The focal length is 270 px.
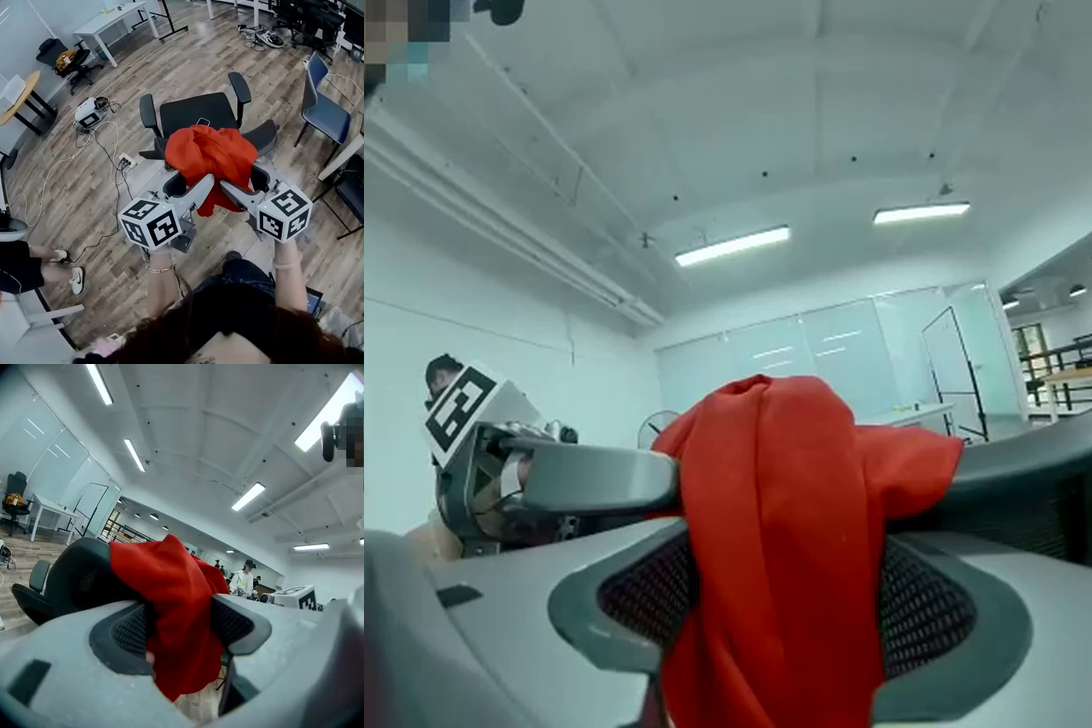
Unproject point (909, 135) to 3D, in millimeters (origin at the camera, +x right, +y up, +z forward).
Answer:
(1950, 2723, 2252)

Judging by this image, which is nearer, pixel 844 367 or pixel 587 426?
pixel 587 426

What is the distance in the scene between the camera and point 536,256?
7.057 feet

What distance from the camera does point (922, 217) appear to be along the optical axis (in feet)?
10.902

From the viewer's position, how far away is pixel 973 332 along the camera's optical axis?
10.681ft

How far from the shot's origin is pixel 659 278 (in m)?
4.219

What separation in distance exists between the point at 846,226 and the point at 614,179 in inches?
124.55

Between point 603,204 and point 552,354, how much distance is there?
175.9 centimetres

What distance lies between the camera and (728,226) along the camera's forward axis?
347.3cm

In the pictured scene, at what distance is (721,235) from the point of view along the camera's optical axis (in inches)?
143.85

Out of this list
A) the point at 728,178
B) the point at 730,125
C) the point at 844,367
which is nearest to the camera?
the point at 730,125

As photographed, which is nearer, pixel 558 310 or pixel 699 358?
pixel 558 310

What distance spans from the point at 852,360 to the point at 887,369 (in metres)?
0.520

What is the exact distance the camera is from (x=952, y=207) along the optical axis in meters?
2.243

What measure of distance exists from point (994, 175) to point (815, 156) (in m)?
2.623

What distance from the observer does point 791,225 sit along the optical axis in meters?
3.549

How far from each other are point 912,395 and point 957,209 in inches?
98.73

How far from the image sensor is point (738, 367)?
391.3 centimetres

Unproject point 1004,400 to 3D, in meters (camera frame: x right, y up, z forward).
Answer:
(4.334, -0.537, 2.998)

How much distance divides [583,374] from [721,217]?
2.468 meters

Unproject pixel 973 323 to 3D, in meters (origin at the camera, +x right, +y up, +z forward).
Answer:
(3.815, 0.698, 3.264)

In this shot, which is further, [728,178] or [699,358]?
[699,358]

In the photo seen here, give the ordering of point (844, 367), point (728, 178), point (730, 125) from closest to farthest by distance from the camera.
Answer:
point (730, 125) < point (728, 178) < point (844, 367)
